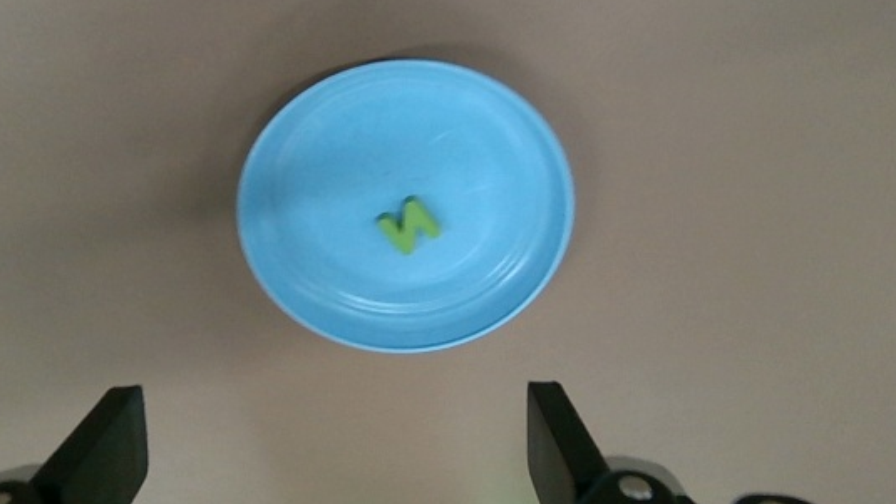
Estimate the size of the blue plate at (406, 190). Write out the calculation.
True size ≈ 19.5 cm
Edges: (238, 205), (573, 205)
Size in the image = 573 − 238 = 335 px
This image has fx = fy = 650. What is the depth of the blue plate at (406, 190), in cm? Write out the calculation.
Depth = focal length × true size ÷ size in the image = 650 × 19.5 ÷ 335 = 37.8 cm
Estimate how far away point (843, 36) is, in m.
0.359
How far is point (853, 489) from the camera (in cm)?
50.4
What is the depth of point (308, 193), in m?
0.397
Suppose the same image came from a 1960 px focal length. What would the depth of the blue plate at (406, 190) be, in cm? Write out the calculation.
Depth = focal length × true size ÷ size in the image = 1960 × 19.5 ÷ 335 = 114.1 cm
